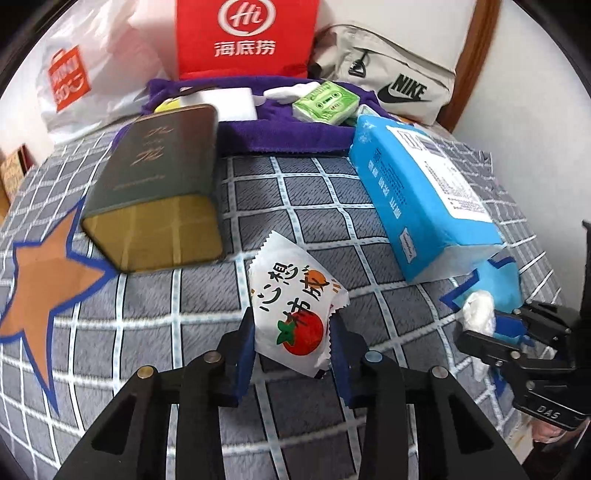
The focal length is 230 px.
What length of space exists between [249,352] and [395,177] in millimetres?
151

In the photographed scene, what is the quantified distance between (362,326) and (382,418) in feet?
0.273

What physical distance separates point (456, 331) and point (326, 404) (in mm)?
113

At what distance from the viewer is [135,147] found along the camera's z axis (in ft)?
0.347

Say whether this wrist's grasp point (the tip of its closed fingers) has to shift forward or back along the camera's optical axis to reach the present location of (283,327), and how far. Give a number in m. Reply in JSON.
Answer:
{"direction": "back", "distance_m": 0.027}

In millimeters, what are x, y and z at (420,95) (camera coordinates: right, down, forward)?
(267, -335, 324)

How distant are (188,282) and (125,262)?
0.045 m

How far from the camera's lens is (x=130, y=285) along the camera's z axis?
0.401 ft

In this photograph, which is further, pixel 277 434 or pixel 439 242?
pixel 439 242

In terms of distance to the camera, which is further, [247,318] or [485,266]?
[485,266]

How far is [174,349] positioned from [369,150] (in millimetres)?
212

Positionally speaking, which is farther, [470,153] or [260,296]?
[470,153]

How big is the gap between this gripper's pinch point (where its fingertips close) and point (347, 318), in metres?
0.034

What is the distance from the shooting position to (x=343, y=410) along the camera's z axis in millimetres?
102

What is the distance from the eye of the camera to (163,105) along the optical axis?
20.1cm

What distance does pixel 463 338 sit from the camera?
0.386ft

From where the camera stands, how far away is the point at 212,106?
150 millimetres

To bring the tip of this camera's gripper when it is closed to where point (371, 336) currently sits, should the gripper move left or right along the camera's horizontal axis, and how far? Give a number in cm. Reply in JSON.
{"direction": "right", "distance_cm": 4.9}

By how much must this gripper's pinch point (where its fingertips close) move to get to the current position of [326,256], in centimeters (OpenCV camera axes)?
(2.4, -3.5, 2.4)

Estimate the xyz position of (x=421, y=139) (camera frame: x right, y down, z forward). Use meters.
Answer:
(0.126, -0.115, 0.174)

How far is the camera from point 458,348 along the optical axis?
0.125 metres

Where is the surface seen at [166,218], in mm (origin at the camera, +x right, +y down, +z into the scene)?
(-61, -19, 97)

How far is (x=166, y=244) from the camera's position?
114 millimetres

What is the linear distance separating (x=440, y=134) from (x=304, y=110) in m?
0.377

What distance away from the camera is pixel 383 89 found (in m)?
0.318

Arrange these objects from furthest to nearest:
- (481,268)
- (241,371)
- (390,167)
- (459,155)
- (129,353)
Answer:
(459,155) → (481,268) → (390,167) → (129,353) → (241,371)

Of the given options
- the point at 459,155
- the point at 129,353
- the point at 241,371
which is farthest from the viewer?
the point at 459,155
